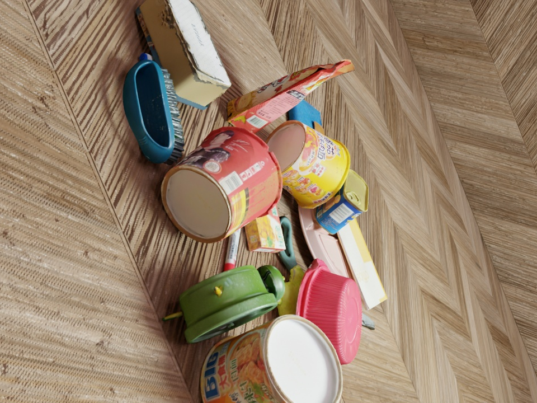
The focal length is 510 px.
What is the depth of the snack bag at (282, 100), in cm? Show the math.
Edge pixels: (228, 123), (352, 63)
Physical span ≈ 23.0 cm
Apparent span = sqrt((352 - 228)^2 + (123 - 63)^2) = 138 px
Depth = focal length * physical span / apparent span = 510 * 23.0 / 138 = 85.0 cm
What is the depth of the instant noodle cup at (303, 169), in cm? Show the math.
Edge pixels: (276, 128), (336, 193)
Physical span ≈ 16.0 cm
Apparent span = sqrt((336 - 276)^2 + (193 - 128)^2) = 88 px
Depth = focal length * physical span / apparent span = 510 * 16.0 / 88 = 92.7 cm
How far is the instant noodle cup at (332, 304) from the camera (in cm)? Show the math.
Edge pixels: (302, 280), (359, 344)
Physical span ≈ 14.1 cm
Apparent span = sqrt((359 - 302)^2 + (344 - 280)^2) = 86 px
Depth = focal length * physical span / apparent span = 510 * 14.1 / 86 = 83.6 cm
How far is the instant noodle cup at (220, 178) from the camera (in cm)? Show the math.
Edge pixels: (175, 227), (266, 144)
Physical span ≈ 16.2 cm
Apparent span = sqrt((266 - 175)^2 + (227 - 144)^2) = 123 px
Depth = focal length * physical span / apparent span = 510 * 16.2 / 123 = 67.2 cm
